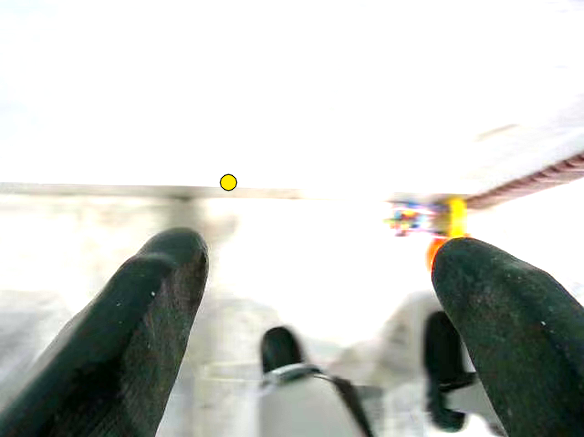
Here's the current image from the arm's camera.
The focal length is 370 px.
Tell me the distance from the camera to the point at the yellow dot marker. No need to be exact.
roughly 60 cm
